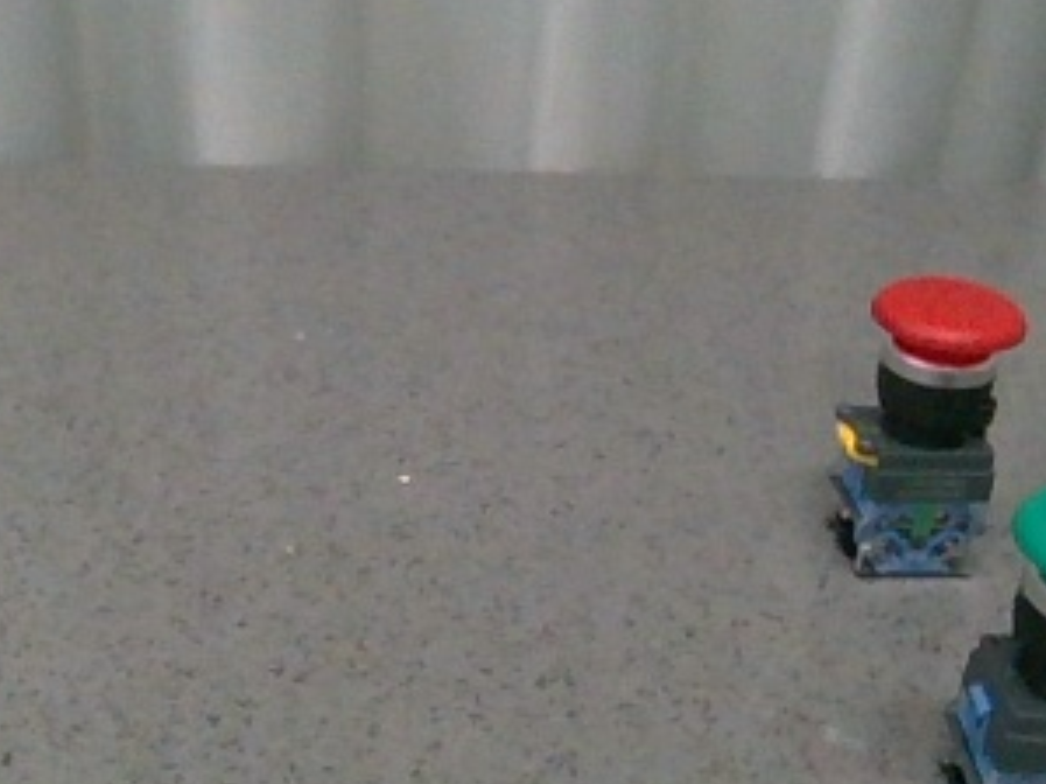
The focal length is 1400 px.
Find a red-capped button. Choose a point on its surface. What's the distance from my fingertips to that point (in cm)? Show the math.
Where the fingertips would meet: at (516, 732), depth ~ 10.2 cm
Red-capped button: at (942, 320), depth ~ 35.0 cm
Ahead = object depth - fingertip depth = 35.0 - 10.2 = 24.8 cm
Right of the fingertips ~ 12.9 cm
Down from the fingertips ~ -5.1 cm
Total distance = sqrt(ahead**2 + right**2 + down**2) = sqrt(24.8**2 + 12.9**2 + (-5.1)**2) = 28.4 cm
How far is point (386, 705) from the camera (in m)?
0.334
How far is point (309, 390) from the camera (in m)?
0.473
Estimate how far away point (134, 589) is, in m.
0.374
